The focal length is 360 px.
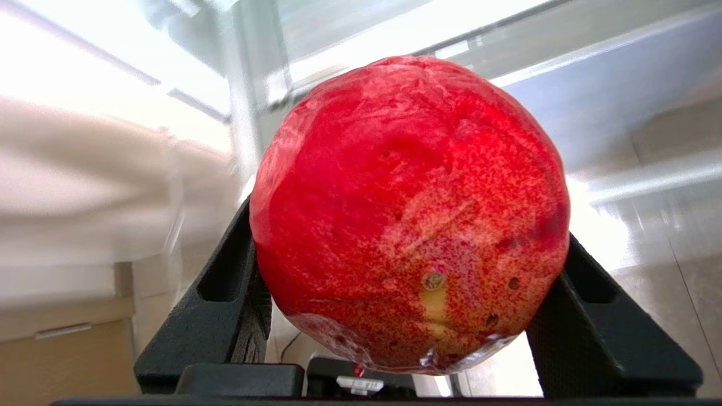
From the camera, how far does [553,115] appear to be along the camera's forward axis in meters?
0.55

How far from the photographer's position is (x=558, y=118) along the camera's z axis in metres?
0.57

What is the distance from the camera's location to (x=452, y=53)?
0.40 metres

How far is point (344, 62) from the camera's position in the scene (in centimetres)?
41.6

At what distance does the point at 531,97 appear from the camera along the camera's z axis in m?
0.47
